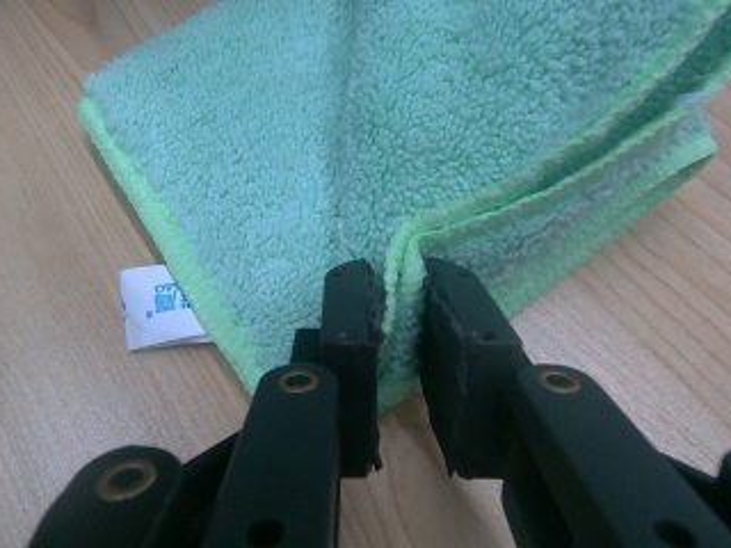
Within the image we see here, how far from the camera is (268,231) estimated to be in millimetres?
110

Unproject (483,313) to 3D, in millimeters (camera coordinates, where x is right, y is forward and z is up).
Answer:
(18, 77, -6)

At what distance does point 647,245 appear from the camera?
0.12 meters

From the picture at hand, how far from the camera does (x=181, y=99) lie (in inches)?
5.72

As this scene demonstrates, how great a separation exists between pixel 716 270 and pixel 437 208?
7.5 cm

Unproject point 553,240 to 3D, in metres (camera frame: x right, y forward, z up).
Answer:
(0.038, 0.101, 0.007)

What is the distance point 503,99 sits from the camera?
9.7 centimetres

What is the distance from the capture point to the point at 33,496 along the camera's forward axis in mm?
110

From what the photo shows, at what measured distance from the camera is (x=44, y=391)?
11.9 centimetres

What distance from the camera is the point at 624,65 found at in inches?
3.57

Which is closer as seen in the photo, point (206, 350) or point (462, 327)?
point (462, 327)

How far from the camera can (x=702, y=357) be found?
0.11m

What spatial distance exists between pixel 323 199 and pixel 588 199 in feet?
0.18

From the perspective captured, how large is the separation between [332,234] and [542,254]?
0.143 ft

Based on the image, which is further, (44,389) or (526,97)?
(44,389)

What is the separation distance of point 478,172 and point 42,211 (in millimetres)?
124

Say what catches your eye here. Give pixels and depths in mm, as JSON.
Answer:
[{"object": "green cloth", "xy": [350, 147], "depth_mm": 103}]
